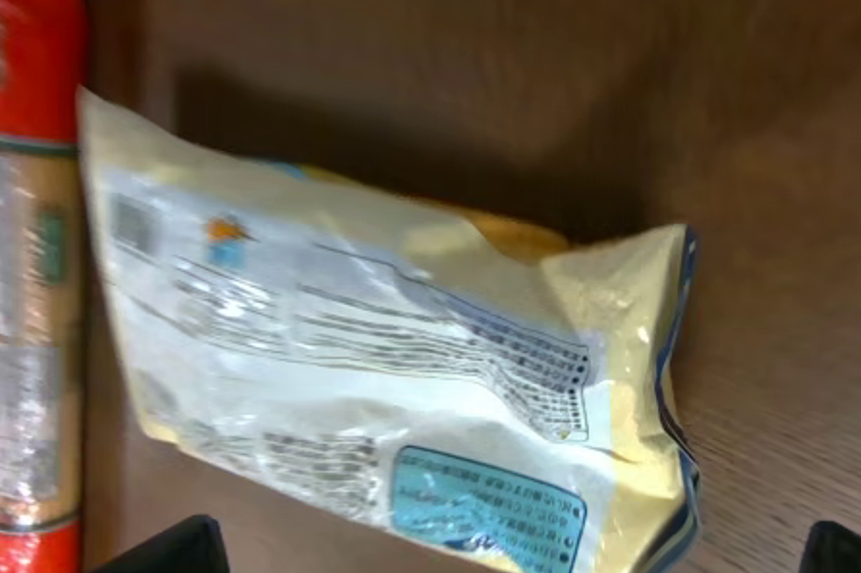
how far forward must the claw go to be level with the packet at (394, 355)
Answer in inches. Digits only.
2.9
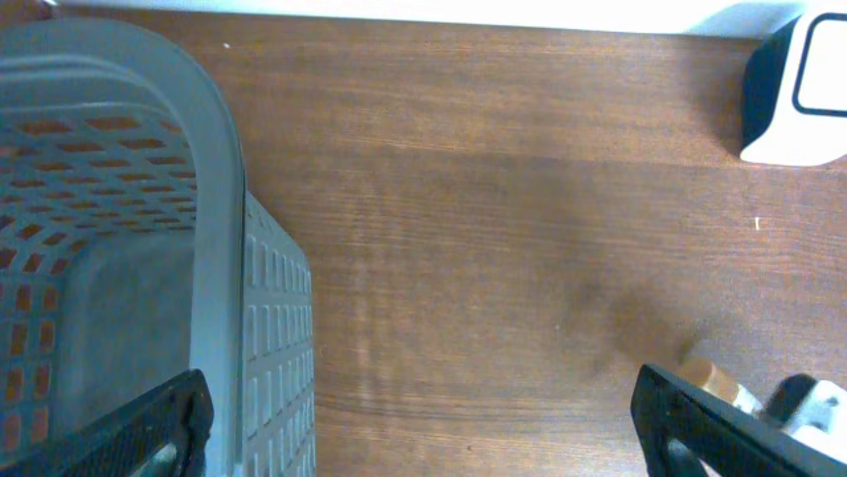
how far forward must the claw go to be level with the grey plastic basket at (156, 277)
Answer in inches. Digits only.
11.7
